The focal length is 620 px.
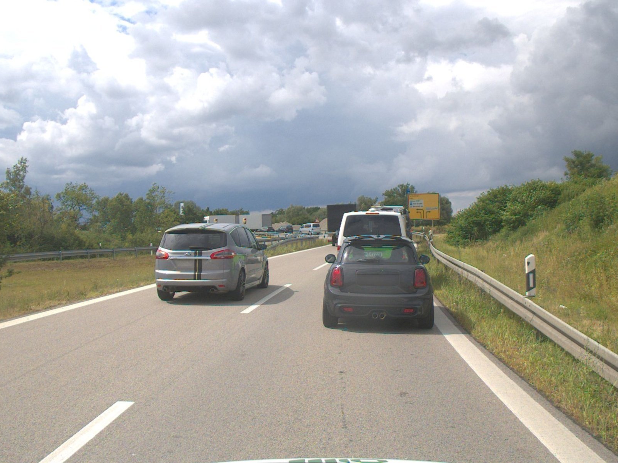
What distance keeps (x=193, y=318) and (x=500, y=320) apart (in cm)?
510

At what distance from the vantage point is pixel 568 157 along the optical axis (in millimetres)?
64214

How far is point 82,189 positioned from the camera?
73.1 metres

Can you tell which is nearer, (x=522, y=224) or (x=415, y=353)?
(x=415, y=353)

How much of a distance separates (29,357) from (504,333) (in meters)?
6.30

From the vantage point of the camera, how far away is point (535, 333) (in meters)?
8.46

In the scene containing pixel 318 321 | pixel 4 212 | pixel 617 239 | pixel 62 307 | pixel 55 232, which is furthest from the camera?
pixel 55 232

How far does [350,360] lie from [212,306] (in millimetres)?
5476

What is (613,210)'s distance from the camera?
2370cm

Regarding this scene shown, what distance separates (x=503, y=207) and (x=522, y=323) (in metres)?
44.9

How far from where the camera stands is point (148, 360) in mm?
7268

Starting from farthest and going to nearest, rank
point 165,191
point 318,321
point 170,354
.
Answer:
1. point 165,191
2. point 318,321
3. point 170,354

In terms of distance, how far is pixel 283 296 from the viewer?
14191 mm

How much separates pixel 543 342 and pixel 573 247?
15452 mm

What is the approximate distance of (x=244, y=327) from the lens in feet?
32.0

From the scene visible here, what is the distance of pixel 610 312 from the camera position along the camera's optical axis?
34.6 feet

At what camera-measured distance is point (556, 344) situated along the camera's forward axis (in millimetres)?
7691

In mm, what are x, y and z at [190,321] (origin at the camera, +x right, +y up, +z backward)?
(-1992, -1436, -10437)

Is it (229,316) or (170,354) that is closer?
(170,354)

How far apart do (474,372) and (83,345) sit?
5079 mm

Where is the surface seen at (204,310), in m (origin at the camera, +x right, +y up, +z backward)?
(-1.97, -1.43, -11.80)

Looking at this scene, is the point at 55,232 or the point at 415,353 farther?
the point at 55,232

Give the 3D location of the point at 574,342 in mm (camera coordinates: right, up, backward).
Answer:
(2925, -1167, -6882)
